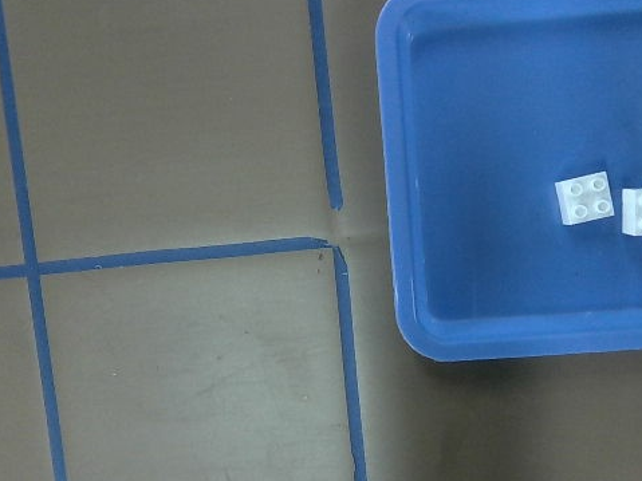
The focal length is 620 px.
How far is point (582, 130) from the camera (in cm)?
45.7
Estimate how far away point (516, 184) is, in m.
0.463
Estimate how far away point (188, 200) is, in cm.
47.5
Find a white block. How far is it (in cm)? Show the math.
Location: (585, 201)
Edge pixels: (559, 204), (610, 193)
Span in pixels = sqrt((610 - 559)**2 + (204 - 193)**2) = 52 px
Actual span ~ 3.6 cm
Distance = focal length * actual span / span in pixels = 620 * 3.6 / 52 = 42.9 cm
